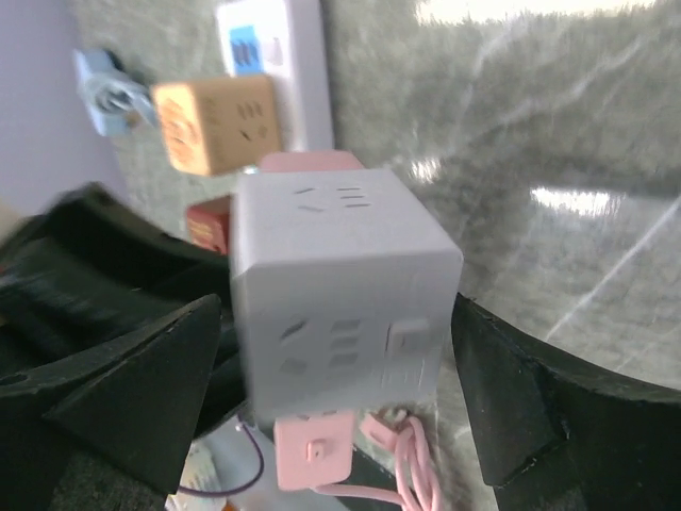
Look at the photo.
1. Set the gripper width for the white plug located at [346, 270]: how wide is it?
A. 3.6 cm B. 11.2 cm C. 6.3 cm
C.
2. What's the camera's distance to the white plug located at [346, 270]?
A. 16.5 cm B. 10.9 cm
B.
